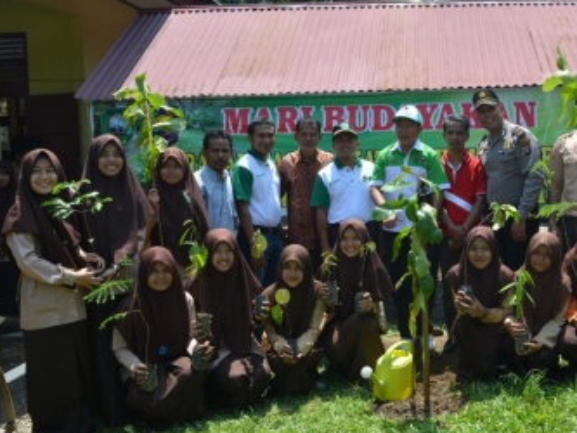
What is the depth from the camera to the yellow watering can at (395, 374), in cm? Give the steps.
Opposite edges: (398, 341), (398, 401)
Physical span across the line of sight ~ 32.4 cm
Span in the image = 401 - 341 = 60 px
Focal length ~ 830 px
Depth = focal length * physical span / span in the image = 830 * 32.4 / 60 = 448.2 cm
